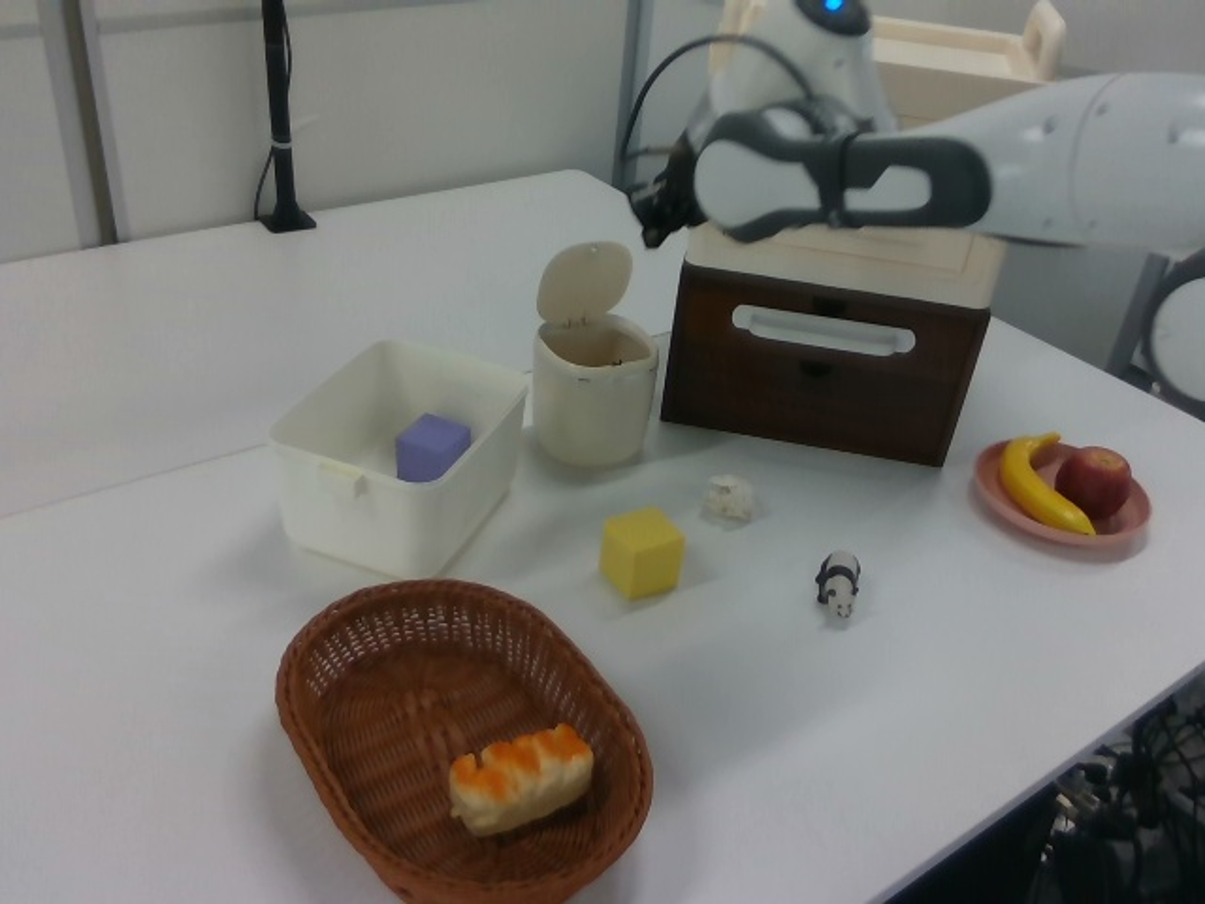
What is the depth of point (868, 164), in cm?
78.4
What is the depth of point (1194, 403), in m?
0.626
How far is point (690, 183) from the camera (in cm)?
106.4
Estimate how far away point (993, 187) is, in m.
0.741
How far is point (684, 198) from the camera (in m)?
1.105
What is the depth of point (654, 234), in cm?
117.9
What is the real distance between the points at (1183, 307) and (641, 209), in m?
0.583
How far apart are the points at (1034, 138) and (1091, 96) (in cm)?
3.9
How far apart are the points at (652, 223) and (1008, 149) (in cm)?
46.1
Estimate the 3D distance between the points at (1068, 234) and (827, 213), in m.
0.166
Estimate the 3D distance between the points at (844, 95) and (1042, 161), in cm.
22.1
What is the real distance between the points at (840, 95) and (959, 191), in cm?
19.5
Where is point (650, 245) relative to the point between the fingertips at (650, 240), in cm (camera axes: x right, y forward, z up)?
0.0, -1.1, -0.8
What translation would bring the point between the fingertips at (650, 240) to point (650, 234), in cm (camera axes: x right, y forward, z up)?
-0.1, -2.9, 0.0
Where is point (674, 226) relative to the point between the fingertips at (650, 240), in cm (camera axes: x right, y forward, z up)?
2.3, -4.2, 0.6
